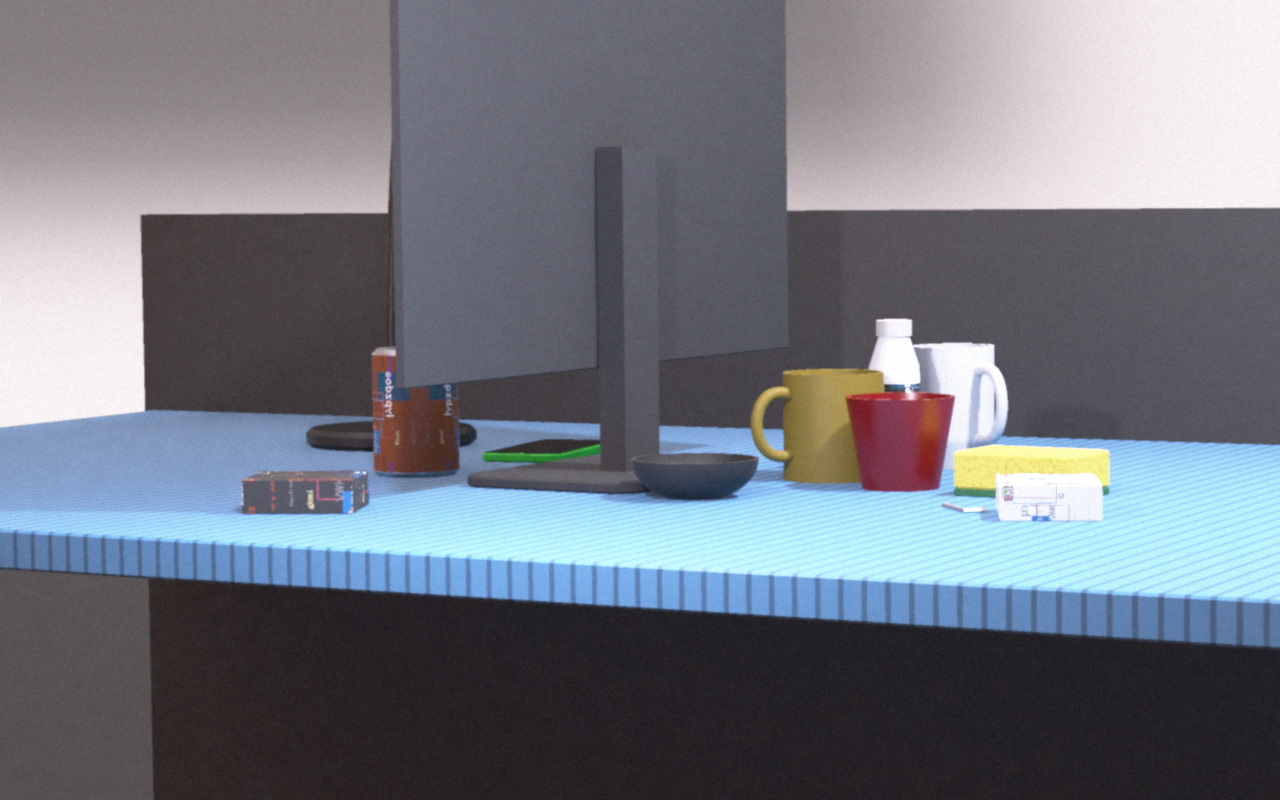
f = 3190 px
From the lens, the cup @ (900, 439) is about 2.6 meters away.
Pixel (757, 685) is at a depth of 3.2 meters.
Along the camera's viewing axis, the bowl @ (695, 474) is 2.5 meters out.
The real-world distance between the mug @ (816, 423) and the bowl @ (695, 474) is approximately 0.2 meters.
